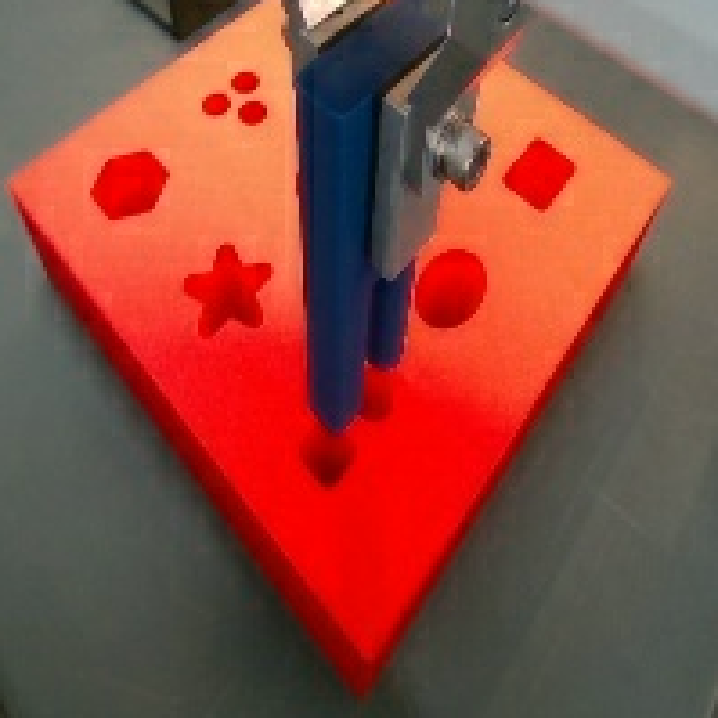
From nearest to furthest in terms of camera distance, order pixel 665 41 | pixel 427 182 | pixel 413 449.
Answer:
pixel 665 41
pixel 427 182
pixel 413 449

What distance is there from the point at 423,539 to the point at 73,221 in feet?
0.60

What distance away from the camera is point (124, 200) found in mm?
274

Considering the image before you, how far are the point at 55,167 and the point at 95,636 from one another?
0.525 feet

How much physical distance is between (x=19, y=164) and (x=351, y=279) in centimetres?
28.8

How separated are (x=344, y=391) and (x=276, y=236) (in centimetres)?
10.0

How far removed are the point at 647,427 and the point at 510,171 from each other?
113mm

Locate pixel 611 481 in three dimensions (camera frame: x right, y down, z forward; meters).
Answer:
(0.114, 0.042, 0.263)

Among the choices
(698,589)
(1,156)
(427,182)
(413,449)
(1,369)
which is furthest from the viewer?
(1,156)

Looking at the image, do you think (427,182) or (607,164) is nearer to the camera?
(427,182)

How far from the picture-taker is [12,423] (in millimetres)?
255

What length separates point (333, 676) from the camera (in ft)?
0.72

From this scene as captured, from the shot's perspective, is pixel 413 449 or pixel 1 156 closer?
pixel 413 449

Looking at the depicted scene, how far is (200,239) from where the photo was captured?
0.802 ft

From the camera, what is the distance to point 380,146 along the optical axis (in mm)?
115

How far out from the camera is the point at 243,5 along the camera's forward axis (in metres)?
0.41

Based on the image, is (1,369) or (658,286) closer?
(1,369)

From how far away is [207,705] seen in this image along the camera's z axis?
21.3 cm

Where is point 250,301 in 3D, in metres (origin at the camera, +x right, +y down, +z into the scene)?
(-0.047, -0.019, 0.240)

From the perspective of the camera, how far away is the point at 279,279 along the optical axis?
23.8cm

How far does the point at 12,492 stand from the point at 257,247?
135mm

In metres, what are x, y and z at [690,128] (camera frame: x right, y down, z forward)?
(0.219, -0.115, 0.377)

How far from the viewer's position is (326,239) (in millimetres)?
129
